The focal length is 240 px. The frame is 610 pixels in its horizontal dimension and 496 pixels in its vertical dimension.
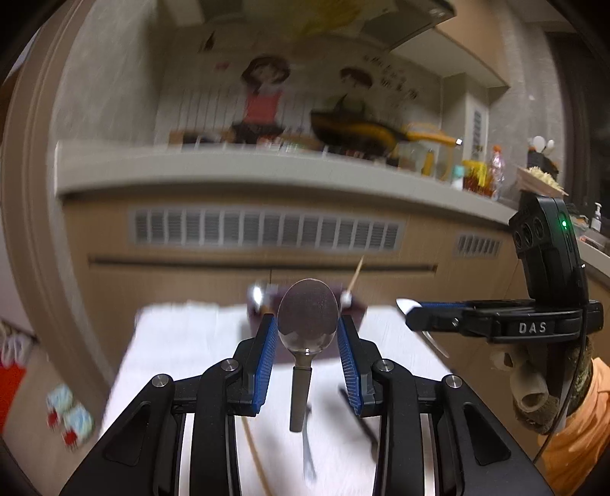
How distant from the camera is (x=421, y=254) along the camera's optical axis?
54.2cm

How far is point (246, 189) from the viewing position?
399 mm

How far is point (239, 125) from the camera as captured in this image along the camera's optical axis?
2.685ft

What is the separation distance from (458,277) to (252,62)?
112.3 cm

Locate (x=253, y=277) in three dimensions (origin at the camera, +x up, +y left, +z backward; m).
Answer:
(-0.039, 0.108, -0.472)

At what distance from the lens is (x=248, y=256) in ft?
1.465

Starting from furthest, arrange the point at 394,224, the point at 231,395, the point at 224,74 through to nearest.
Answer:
the point at 224,74 > the point at 394,224 > the point at 231,395

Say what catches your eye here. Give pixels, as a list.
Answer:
- thin black cable [572,385]
- small green light [563,223]
- orange sleeve [583,439]

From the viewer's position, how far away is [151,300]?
0.435 meters

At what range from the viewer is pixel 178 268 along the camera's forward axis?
1.415ft

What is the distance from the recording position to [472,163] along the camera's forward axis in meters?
0.750

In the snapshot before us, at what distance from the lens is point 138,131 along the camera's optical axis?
596mm

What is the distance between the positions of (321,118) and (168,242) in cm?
53.4

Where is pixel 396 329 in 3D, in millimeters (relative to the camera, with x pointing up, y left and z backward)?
(-160, -205, -487)

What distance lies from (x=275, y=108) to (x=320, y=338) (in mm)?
970

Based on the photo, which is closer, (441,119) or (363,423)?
(363,423)

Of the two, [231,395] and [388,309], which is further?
[388,309]

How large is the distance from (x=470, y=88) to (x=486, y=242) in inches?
33.64
